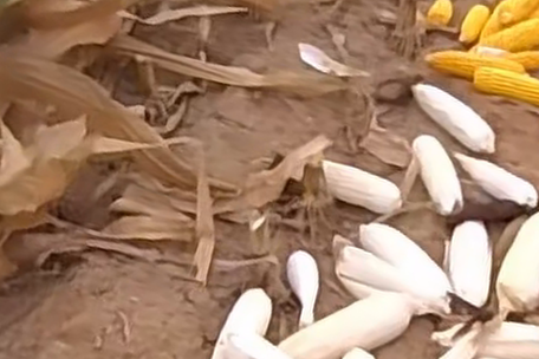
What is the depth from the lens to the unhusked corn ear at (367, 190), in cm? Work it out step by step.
Edge pixels: (322, 173), (402, 201)
Real size across the line of sight: about 13.6 cm
Size in the image = sqrt((402 - 322)^2 + (201 - 173)^2) = 85 px
Focal length: about 870 px
Distance = focal length * real size / size in the image = 870 * 13.6 / 85 = 139.2 cm
